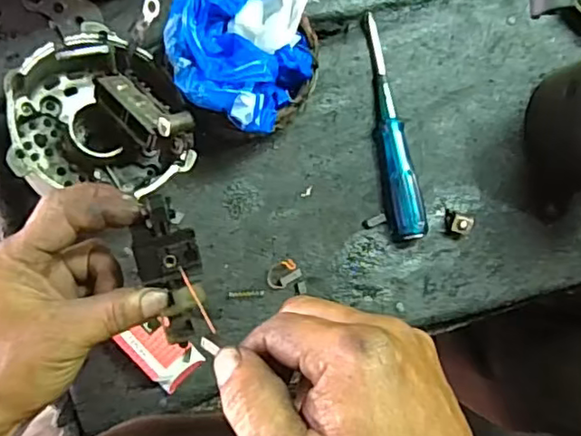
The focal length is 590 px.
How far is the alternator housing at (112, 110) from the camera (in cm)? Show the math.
Opposite edges: (6, 120), (194, 120)
True span across the line of sight ≈ 14.0 cm
Span in the image = 194 - 6 = 188 px
Depth = focal length * true span / span in the image = 590 * 14.0 / 188 = 43.9 cm
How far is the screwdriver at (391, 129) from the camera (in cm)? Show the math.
Opposite edges: (365, 15), (421, 238)
True span across the line of sight ≈ 20.2 cm
Span in the image = sqrt((421 - 365)^2 + (238 - 15)^2) = 230 px
Depth = focal length * true span / span in the image = 590 * 20.2 / 230 = 51.8 cm
